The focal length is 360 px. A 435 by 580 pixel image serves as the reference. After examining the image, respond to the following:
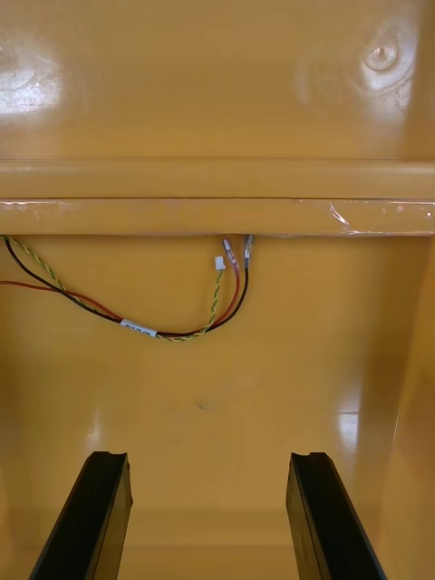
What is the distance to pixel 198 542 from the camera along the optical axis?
0.295 m

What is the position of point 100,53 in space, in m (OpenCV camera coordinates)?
(-0.060, -0.129, 0.193)

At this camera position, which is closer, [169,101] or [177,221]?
[177,221]

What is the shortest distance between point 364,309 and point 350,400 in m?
0.070

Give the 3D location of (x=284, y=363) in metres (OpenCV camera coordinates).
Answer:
(0.052, 0.052, 0.249)

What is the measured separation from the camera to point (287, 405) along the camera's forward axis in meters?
0.258

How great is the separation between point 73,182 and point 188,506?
0.850 ft

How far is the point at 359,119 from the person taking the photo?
0.205m

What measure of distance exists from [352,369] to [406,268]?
7.8 cm

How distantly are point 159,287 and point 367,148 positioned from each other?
0.151m

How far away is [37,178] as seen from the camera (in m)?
0.152

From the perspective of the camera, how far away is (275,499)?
283mm

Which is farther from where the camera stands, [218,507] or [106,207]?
[218,507]

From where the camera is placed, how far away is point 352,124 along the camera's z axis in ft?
0.674

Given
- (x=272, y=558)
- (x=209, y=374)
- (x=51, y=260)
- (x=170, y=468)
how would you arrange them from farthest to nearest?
1. (x=272, y=558)
2. (x=170, y=468)
3. (x=209, y=374)
4. (x=51, y=260)

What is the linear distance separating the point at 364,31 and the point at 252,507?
33.2 centimetres

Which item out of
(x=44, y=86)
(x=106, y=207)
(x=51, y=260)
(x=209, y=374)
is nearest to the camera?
(x=106, y=207)

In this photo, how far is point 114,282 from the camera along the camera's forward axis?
0.230 m

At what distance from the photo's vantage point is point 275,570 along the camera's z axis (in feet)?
0.961

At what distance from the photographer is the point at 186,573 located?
29.3 cm

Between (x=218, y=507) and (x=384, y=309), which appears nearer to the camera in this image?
(x=384, y=309)

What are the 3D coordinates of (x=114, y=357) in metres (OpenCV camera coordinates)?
(-0.065, 0.046, 0.245)

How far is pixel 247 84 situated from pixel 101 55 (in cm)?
8.2
